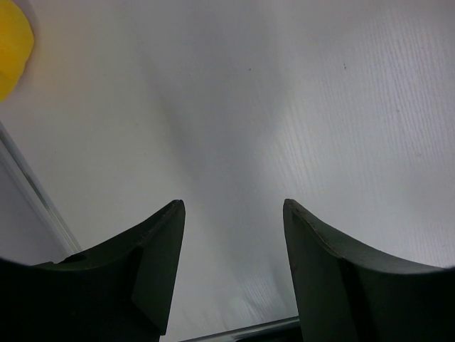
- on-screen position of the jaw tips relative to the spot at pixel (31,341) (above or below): above
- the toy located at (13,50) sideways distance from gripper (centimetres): left 19.3
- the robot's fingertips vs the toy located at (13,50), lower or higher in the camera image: lower
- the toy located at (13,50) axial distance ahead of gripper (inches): 6.0
